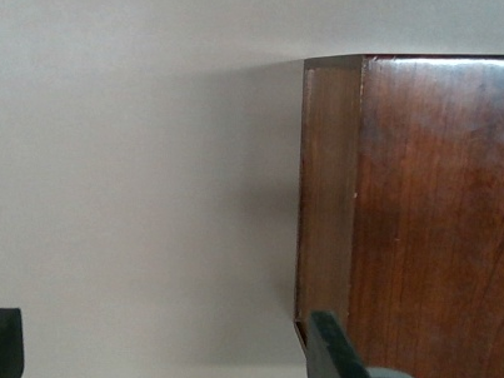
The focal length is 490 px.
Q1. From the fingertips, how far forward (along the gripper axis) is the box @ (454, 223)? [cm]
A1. Something like 24.0cm.

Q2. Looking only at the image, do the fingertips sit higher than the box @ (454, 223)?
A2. No.

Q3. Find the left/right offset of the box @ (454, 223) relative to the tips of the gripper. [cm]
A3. Best guess: 22.8cm right.

